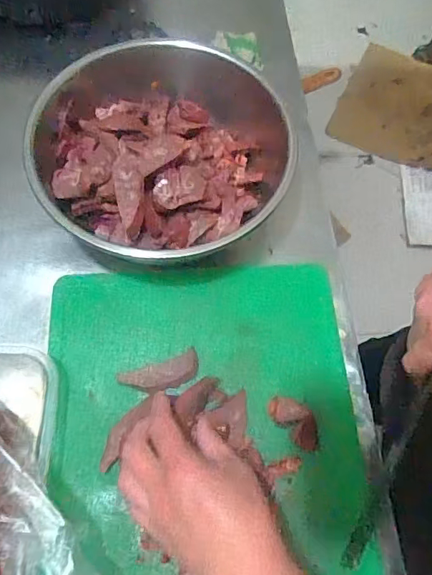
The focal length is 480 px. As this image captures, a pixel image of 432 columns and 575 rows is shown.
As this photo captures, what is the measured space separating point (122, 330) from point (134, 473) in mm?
179

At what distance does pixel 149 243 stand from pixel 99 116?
18.0 cm

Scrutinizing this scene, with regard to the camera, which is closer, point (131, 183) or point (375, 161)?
point (131, 183)

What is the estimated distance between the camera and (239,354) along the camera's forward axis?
0.546m

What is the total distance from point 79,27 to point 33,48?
0.082 meters

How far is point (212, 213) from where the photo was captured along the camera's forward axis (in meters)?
0.594

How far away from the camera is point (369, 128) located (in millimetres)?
1682

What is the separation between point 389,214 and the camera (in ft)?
5.249

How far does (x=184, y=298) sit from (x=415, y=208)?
128.6 cm

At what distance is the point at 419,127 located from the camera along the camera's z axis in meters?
1.718

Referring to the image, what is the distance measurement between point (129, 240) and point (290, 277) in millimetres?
197

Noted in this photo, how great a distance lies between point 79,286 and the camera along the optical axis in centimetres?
55.2

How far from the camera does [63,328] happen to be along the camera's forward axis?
21.10 inches

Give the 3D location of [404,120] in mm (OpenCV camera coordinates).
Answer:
(688, -615, 1724)

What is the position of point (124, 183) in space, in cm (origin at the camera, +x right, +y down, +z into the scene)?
(-10.7, -12.1, 54.8)

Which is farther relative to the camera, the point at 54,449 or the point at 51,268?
the point at 51,268

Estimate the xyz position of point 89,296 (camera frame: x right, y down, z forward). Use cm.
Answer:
(-14.5, 0.9, 54.9)

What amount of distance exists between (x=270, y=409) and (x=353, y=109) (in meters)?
1.469

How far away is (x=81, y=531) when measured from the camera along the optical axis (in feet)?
1.561

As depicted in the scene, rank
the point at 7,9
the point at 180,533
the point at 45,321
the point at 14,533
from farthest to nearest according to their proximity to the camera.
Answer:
the point at 7,9 > the point at 45,321 > the point at 14,533 > the point at 180,533

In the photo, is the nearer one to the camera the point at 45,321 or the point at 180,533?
the point at 180,533

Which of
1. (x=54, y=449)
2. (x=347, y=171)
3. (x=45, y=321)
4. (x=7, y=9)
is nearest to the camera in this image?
(x=54, y=449)

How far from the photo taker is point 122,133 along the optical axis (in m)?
0.580
